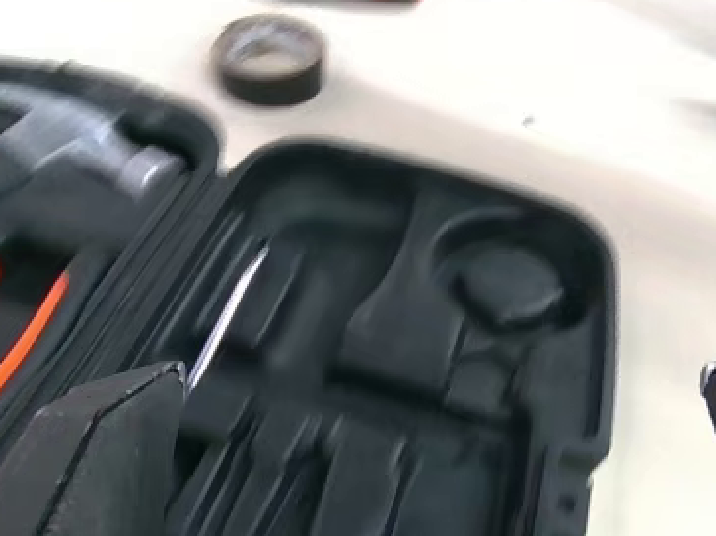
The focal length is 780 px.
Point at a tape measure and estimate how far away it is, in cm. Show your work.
Pixel: (269, 54)
Endpoints: (212, 60), (322, 60)
Span in pixels = 322 - 212 = 110 px
True span: about 4.8 cm
Depth = focal length * true span / span in pixels = 780 * 4.8 / 110 = 34.0 cm
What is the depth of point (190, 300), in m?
0.244
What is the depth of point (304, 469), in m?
0.218
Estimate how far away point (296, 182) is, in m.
0.283
